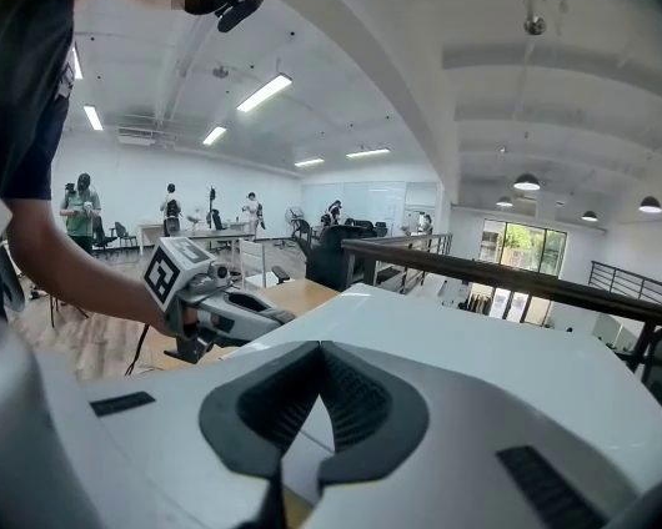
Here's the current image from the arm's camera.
Question: Quick one: depth of the spot at (179,112)? In feet, please. A rough figure will do.
Answer: 10

Question: How much larger is the depth of the spot at (367,170) than that of the spot at (217,327)? In feet, please. A rough figure will do.
Answer: 17

Question: Let me know the depth of the spot at (250,171). In feet, please. A rough figure will do.
Answer: 18

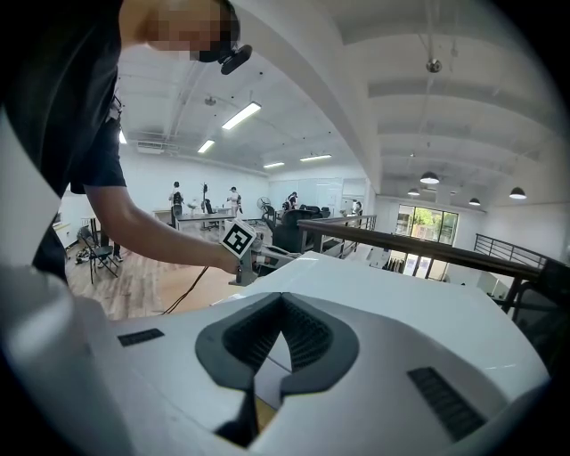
Question: Quick one: depth of the spot at (297,176)? In feet, please. A rough figure will do.
Answer: 19

Question: Let me know the depth of the spot at (241,114). In feet, please. A rough figure will do.
Answer: 7

